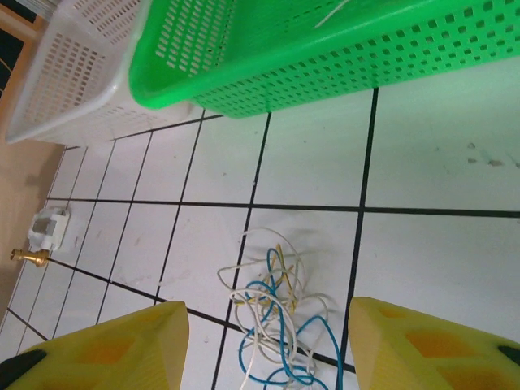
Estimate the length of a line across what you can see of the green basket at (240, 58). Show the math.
Actual span ≈ 27.5 cm
Edge pixels: (133, 58), (500, 58)
Span in pixels = 500 − 133 = 367 px
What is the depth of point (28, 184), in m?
0.637
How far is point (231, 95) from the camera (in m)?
0.252
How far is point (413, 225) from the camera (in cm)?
19.6
